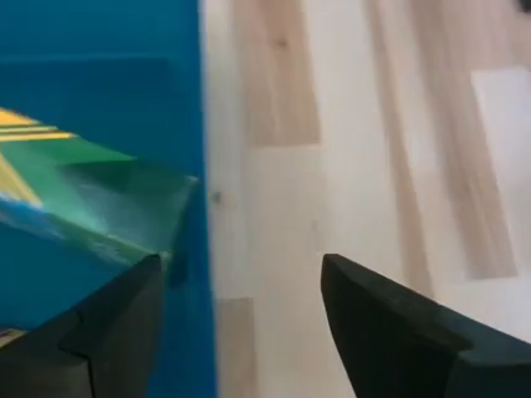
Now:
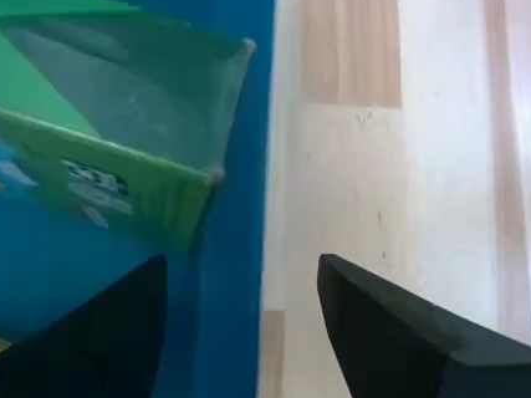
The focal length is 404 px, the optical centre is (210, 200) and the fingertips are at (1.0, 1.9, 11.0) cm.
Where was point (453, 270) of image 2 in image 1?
[371, 256]
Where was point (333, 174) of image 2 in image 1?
[277, 196]
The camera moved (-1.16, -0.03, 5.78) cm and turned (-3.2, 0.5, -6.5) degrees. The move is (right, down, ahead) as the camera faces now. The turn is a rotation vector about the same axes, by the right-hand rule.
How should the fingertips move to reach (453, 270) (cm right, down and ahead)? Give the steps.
Same point in image 1: (371, 256)
Lens distortion: small
Without the rotation = (371, 256) rotated by (3.2, -0.5, 6.5) degrees = (360, 250)
Shift in x = 360 - 453 = -93 px
Pixels from centre = 360 - 210 = 150 px
Depth = (focal length * move right - pixels from centre * move ahead) / shift = (404 * (-1.16) - 150 * 5.78) / (-93) = (-468.64 - 867) / (-93) = -1335.64 / (-93) = 14.4 cm
Right of the camera = (x - centre x) * depth / focal length = (453 - 210) * 14.4 / 404 = 8.7 cm
Down from the camera = (y - centre y) * depth / focal length = (270 - 200) * 14.4 / 404 = 2.5 cm
Offset = (right, down, depth) - fingertips = (8.7, 2.5, 14.4) - (1.0, 1.9, 11.0) = (7.7, 0.6, 3.4) cm
Between the fingers? no
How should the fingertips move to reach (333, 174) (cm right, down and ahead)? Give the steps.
Same point in image 1: (277, 196)
Lens distortion: small
Without the rotation = (277, 196) rotated by (3.2, -0.5, 6.5) degrees = (275, 181)
Shift in x = 275 - 333 = -58 px
Pixels from centre = 275 - 210 = 65 px
Depth = (focal length * move right - pixels from centre * move ahead) / shift = (404 * (-1.16) - 65 * 5.78) / (-58) = (-468.64 - 375.7) / (-58) = -844.34 / (-58) = 14.6 cm
Right of the camera = (x - centre x) * depth / focal length = (333 - 210) * 14.6 / 404 = 4.4 cm
Down from the camera = (y - centre y) * depth / focal length = (174 - 200) * 14.6 / 404 = -0.9 cm
Offset = (right, down, depth) - fingertips = (4.4, -0.9, 14.6) - (1.0, 1.9, 11.0) = (3.4, -2.8, 3.6) cm
Between the fingers? no
